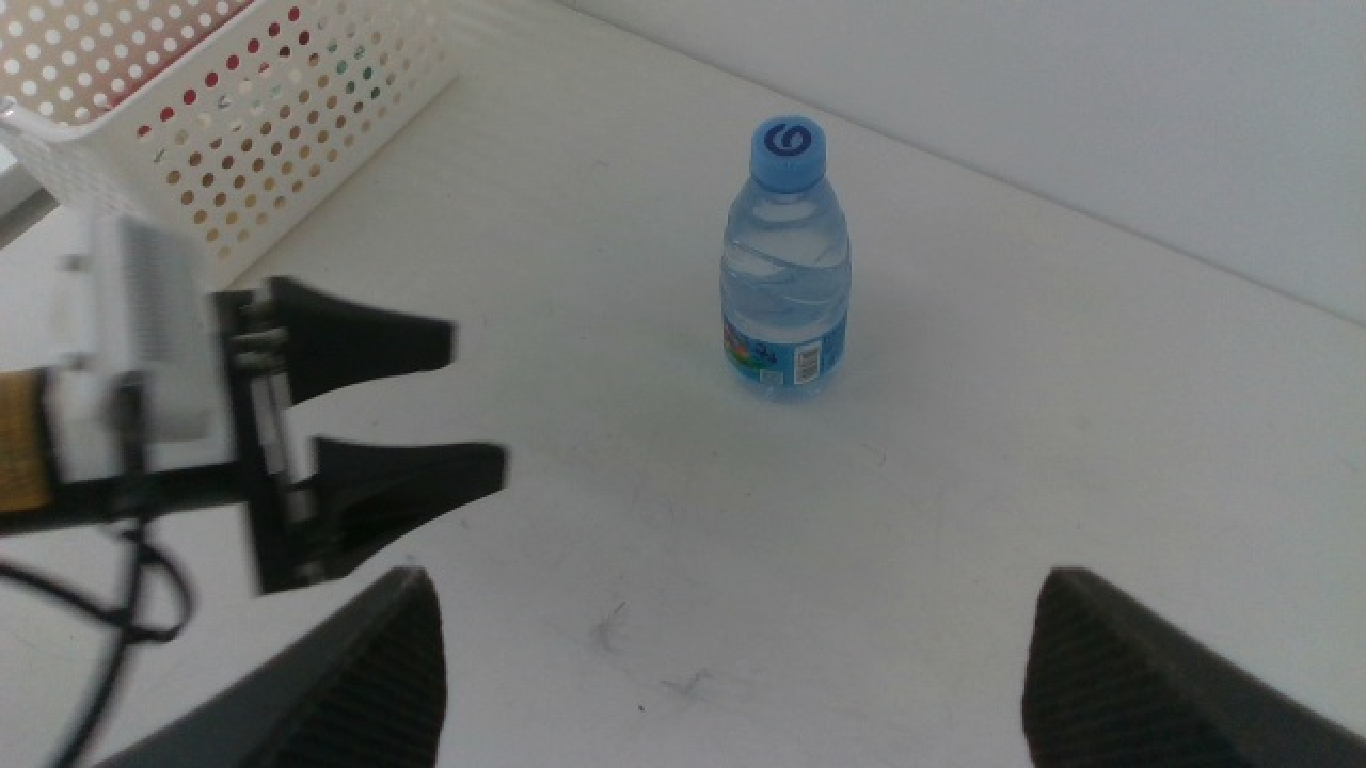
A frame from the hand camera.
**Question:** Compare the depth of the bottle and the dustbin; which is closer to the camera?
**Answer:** The bottle.

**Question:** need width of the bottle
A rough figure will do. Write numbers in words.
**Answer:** Two inches.

